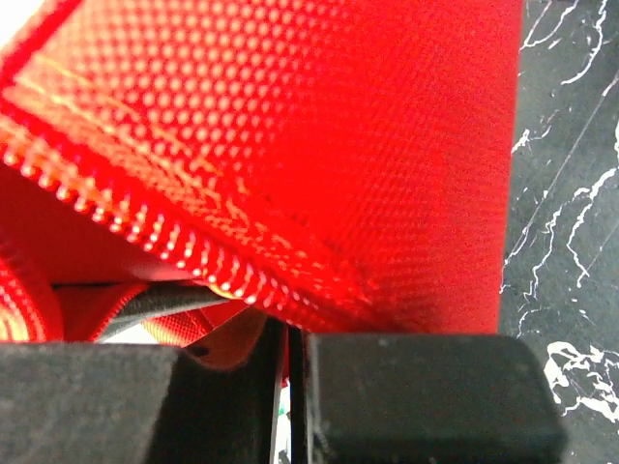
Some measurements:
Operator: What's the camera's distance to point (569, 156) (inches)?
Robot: 8
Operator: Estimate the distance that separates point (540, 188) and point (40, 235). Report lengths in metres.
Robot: 0.25
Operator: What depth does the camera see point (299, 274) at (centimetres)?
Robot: 7
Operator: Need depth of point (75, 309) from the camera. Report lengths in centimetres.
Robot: 8
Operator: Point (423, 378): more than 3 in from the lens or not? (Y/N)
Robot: N
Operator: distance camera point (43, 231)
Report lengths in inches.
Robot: 3
